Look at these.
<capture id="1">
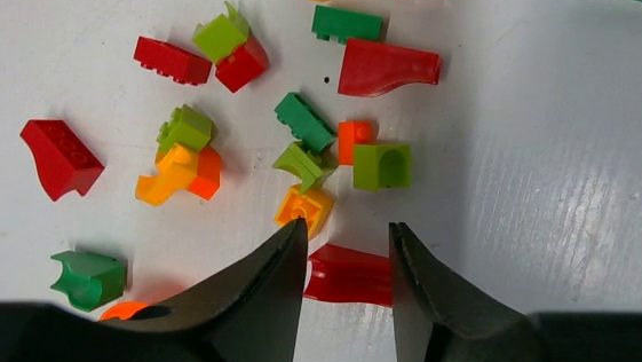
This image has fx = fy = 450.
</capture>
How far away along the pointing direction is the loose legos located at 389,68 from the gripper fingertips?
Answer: 0.042m
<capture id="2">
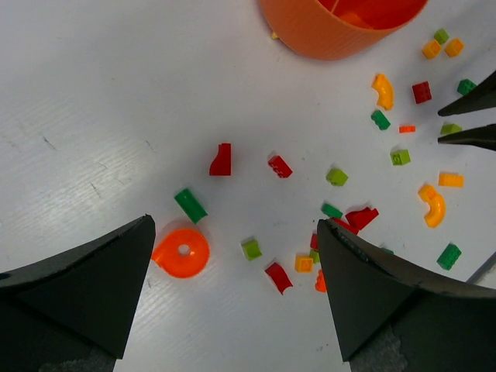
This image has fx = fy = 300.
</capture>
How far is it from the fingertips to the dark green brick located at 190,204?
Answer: 0.149m
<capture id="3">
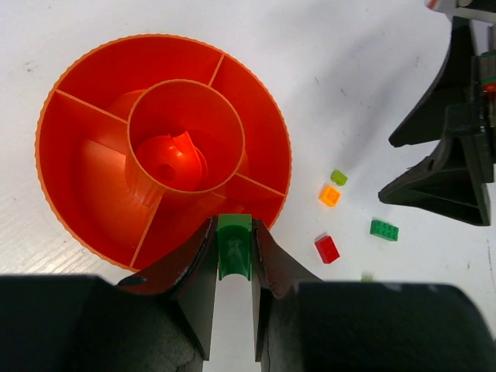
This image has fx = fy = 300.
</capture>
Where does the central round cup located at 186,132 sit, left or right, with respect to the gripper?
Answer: left
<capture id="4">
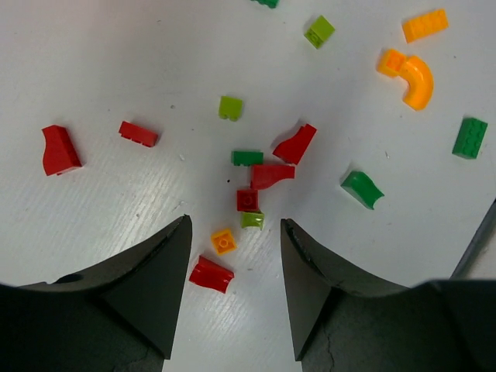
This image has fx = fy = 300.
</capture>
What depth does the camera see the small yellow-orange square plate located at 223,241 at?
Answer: 0.236m
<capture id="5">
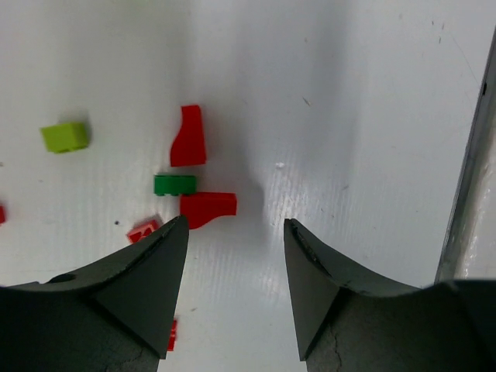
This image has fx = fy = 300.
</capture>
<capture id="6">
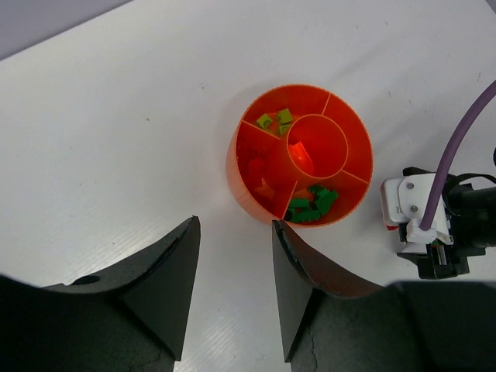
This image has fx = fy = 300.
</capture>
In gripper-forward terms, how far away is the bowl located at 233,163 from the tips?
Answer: 0.126m
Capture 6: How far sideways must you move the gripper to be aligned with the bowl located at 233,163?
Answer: left: 0.009m
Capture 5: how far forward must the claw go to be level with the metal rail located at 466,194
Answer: 0.044m
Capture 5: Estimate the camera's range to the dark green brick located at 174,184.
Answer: 0.175m
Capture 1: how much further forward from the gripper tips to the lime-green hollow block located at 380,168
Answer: 0.020m
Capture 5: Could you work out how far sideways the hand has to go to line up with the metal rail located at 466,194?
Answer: right: 0.151m
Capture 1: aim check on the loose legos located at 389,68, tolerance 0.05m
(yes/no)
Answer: yes
